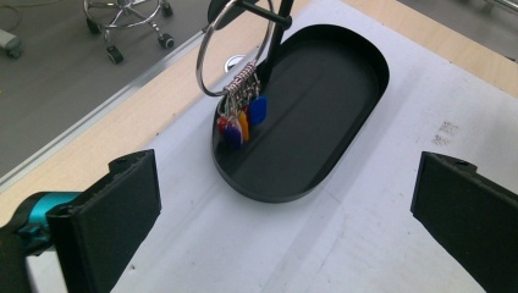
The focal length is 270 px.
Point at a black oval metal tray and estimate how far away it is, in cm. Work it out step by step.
Position in the image: (324, 89)
Opposite edges: (268, 83), (341, 153)
Size in the image = √((341 - 268)² + (153 - 83)²) = 101 px
Physical size ≈ 13.9 cm
Distance = focal length × physical size / size in the image = 270 × 13.9 / 101 = 37.2 cm
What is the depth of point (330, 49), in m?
0.417
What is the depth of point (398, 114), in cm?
37.4
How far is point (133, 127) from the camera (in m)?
0.340
